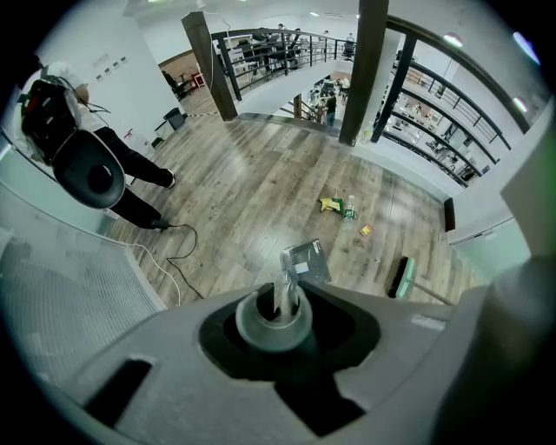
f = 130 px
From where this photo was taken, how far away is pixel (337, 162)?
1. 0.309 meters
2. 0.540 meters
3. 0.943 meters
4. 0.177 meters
3.
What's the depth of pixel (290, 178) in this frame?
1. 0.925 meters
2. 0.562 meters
1.
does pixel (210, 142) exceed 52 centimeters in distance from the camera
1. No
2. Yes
2.
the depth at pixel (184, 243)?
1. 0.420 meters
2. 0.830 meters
2.
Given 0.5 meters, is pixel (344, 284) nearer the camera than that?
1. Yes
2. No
2.
